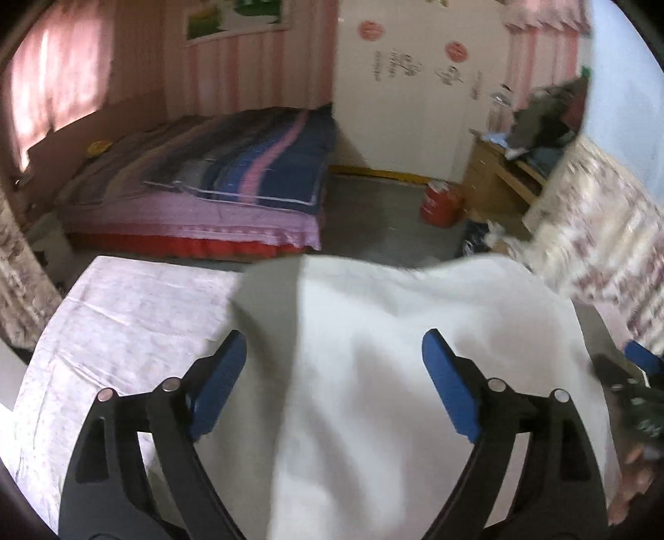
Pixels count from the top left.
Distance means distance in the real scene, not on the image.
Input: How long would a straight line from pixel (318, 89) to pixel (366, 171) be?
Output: approximately 1.10 metres
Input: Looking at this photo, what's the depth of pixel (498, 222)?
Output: approximately 1.38 metres
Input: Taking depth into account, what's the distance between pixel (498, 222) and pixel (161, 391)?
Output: approximately 1.76 metres
